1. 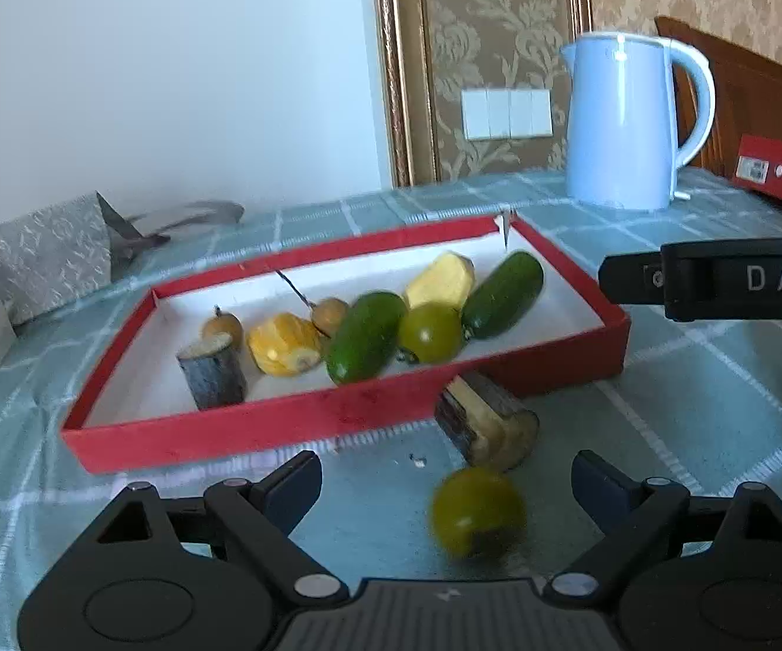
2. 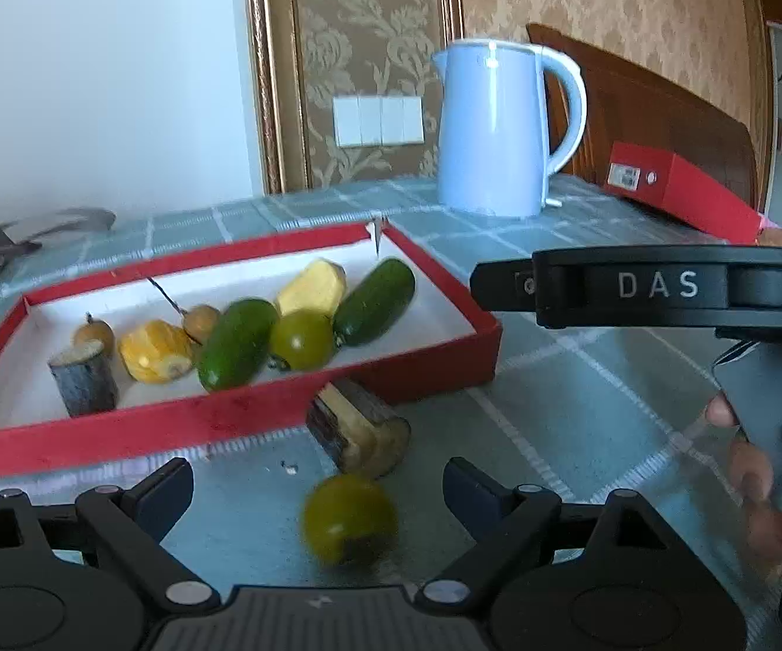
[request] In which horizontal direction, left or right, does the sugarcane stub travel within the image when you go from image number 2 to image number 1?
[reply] Right
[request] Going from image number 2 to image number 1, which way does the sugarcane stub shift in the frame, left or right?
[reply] Right
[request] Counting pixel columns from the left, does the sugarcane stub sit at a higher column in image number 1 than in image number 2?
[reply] Yes
